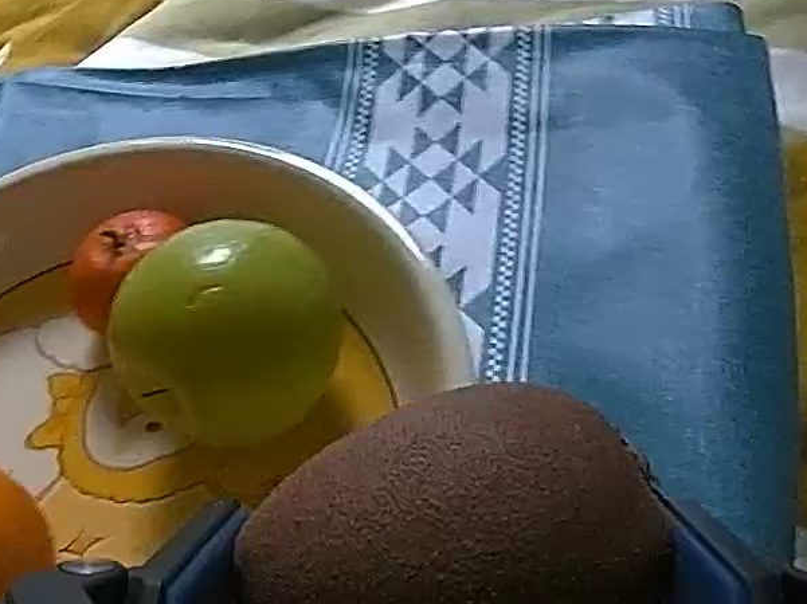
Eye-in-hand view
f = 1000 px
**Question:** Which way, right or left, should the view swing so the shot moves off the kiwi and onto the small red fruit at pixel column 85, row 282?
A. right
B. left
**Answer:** B

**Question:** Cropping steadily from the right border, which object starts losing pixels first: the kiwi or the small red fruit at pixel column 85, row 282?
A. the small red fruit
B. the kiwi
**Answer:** B

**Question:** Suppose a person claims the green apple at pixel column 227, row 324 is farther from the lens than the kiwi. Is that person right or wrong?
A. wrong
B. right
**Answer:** B

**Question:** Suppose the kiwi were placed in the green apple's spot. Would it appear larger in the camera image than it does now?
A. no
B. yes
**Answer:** A

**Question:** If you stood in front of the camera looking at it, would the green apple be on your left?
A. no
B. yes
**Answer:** A

